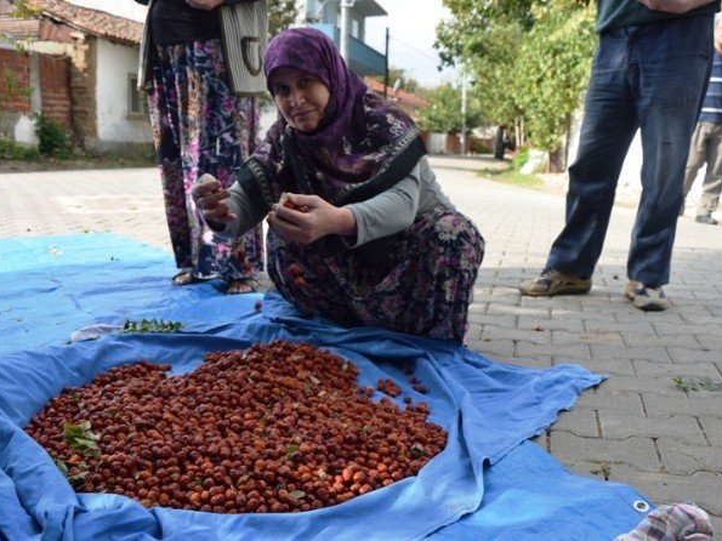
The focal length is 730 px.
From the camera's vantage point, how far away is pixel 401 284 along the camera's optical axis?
297 cm

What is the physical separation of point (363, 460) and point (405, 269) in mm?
1062

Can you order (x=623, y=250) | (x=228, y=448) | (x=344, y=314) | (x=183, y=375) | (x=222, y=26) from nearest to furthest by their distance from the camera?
(x=228, y=448) < (x=183, y=375) < (x=344, y=314) < (x=222, y=26) < (x=623, y=250)

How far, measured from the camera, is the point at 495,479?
201cm

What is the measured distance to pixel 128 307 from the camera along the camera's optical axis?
3.73 meters

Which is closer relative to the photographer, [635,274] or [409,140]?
[409,140]

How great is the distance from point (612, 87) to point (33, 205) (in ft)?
20.6

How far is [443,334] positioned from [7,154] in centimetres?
1359

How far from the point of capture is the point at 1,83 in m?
14.8

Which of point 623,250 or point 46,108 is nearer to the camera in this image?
point 623,250

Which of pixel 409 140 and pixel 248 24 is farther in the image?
pixel 248 24

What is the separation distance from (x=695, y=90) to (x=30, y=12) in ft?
29.2

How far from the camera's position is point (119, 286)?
4.17 metres

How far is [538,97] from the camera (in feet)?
49.9

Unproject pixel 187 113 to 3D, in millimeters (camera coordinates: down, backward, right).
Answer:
(-876, -4067, -968)

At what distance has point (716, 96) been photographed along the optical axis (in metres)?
7.94

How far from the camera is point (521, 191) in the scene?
14.3 m

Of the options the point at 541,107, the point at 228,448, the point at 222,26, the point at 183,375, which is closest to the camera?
the point at 228,448

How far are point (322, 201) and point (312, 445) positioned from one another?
2.68 ft

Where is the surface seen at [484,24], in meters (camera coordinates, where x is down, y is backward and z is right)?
(-7.48, -22.28, 3.77)

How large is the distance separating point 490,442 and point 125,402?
1171 mm

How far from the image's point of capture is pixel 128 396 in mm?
2412

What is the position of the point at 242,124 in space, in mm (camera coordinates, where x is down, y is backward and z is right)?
(-826, -4124, -672)
